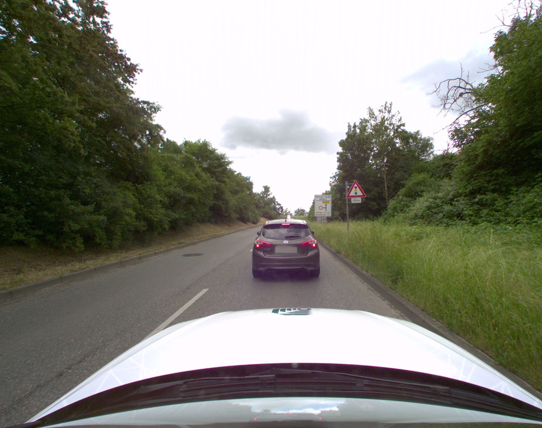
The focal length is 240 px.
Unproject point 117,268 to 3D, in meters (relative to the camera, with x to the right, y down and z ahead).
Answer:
(-4.66, 1.67, 7.74)

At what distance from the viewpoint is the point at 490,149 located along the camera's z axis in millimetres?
10920

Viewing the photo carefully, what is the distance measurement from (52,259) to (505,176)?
19.0 metres

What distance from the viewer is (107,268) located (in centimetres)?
758

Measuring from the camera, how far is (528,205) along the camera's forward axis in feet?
29.1

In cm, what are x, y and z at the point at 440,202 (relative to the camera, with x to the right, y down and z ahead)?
(1003, -67, 1356)

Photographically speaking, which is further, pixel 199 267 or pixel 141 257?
pixel 141 257

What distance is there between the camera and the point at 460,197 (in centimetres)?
1257

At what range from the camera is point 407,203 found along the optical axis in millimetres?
20278

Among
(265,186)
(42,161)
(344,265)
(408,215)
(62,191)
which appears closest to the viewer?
(344,265)

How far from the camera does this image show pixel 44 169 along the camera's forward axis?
8591 millimetres

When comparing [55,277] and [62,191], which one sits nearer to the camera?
[55,277]

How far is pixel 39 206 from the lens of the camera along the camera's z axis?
31.3 feet

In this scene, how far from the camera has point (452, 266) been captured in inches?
140

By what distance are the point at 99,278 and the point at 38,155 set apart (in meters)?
4.58

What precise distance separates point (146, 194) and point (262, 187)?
67.8m

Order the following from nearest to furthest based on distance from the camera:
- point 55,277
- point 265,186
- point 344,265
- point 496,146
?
point 55,277 → point 344,265 → point 496,146 → point 265,186

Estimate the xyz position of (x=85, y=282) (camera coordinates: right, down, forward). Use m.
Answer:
(-4.45, 1.63, 6.13)

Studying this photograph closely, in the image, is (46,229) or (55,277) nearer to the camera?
(55,277)

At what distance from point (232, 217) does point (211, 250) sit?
19.8 m

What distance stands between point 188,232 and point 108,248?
27.5 ft

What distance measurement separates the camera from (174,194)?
1451 cm

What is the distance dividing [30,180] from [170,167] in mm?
7992
